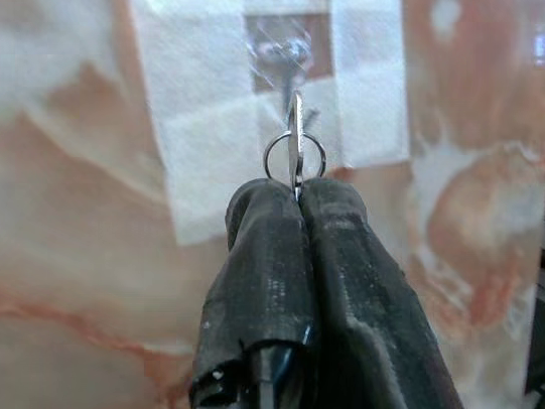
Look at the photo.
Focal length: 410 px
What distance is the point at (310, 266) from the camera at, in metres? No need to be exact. That's 0.07 metres.
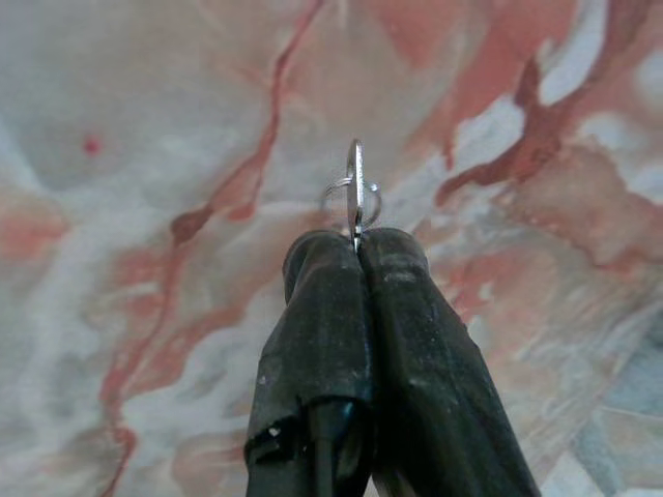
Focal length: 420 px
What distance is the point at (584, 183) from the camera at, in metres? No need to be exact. That's 0.18 metres.
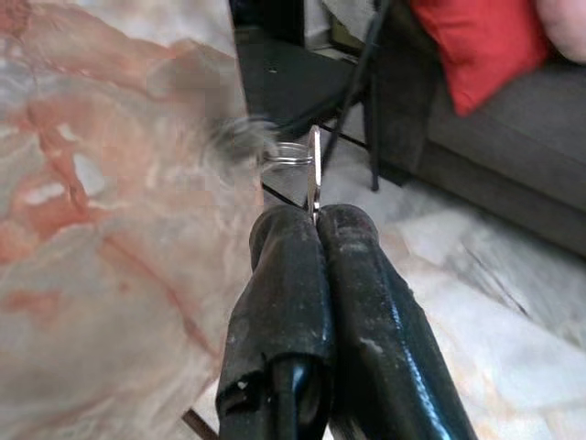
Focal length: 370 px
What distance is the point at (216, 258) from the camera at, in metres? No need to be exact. That's 0.42 metres.
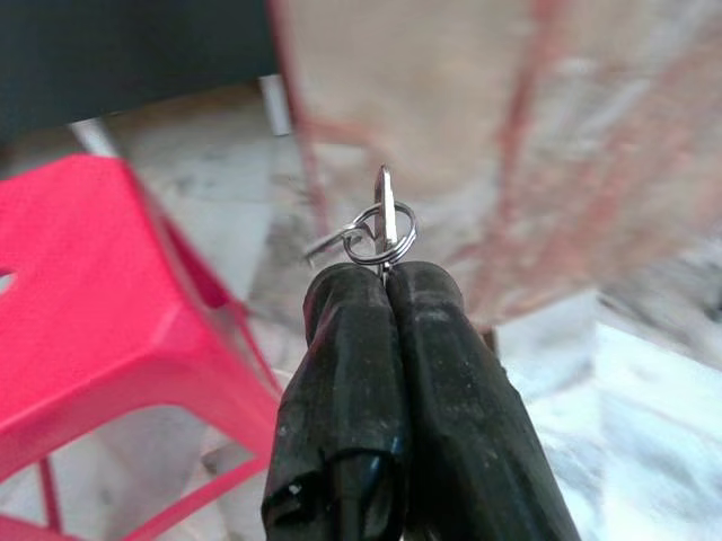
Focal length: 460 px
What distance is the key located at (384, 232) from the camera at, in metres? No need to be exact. That's 0.10 metres.
